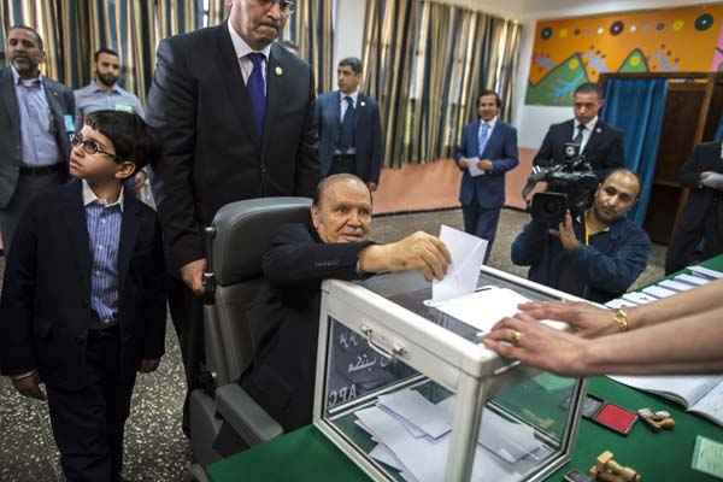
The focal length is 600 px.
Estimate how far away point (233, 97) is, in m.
1.985
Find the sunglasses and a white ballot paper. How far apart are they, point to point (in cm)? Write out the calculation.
Sunglasses: at (89, 146), depth ≈ 172.3 cm
White ballot paper: at (487, 307), depth ≈ 119.9 cm
Offset across the image ≈ 110.4 cm
Depth offset = 172.3 - 119.9 = 52.4 cm
Distance = sqrt(offset across the image^2 + depth offset^2) = sqrt(110.4^2 + 52.4^2) = 122.2 cm
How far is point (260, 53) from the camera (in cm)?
206.1
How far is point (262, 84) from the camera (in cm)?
207.7
